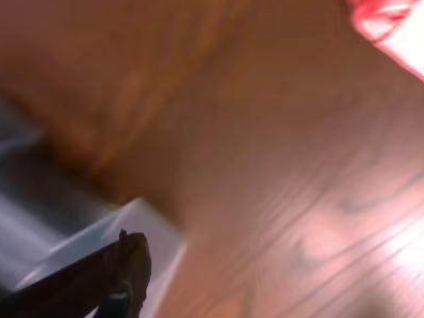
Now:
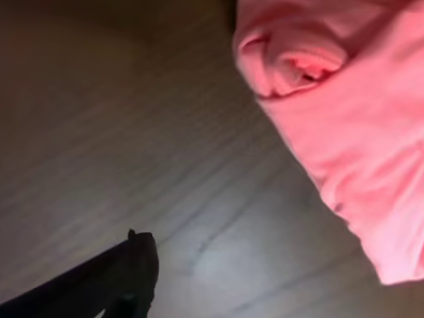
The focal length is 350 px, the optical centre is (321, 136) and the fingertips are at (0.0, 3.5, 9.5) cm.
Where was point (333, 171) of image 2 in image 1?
out of view
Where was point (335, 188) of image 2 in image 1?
out of view
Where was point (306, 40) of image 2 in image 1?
out of view
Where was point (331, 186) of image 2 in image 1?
out of view
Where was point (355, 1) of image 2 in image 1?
out of view
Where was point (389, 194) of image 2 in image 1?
out of view
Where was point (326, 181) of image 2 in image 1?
out of view
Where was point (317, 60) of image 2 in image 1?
[397, 7]
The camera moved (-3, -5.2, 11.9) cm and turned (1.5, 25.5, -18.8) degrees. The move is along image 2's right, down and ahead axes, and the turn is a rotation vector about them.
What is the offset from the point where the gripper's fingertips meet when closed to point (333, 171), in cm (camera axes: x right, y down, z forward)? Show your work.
Match in image 1: out of view, so can't triangulate
Depth ≈ 17.4 cm
Right of the camera = (x − centre x) × depth ÷ focal length = (333 − 321) × 17.4 ÷ 350 = 0.6 cm
Down from the camera = (y − centre y) × depth ÷ focal length = (171 − 136) × 17.4 ÷ 350 = 1.7 cm
From the fingertips = (right, down, depth) − fingertips = (0.6, 1.7, 17.4) − (0.0, 3.5, 9.5) = (0.6, -1.8, 7.9) cm
Would the fingertips close on that exact spot? no
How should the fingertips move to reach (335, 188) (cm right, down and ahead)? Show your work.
Match in image 1: out of view, so can't triangulate
Depth ≈ 18.0 cm
Right of the camera = (x − centre x) × depth ÷ focal length = (335 − 321) × 18.0 ÷ 350 = 0.7 cm
Down from the camera = (y − centre y) × depth ÷ focal length = (188 − 136) × 18.0 ÷ 350 = 2.7 cm
From the fingertips = (right, down, depth) − fingertips = (0.7, 2.7, 18.0) − (0.0, 3.5, 9.5) = (0.7, -0.8, 8.5) cm
Would the fingertips close on that exact spot? no
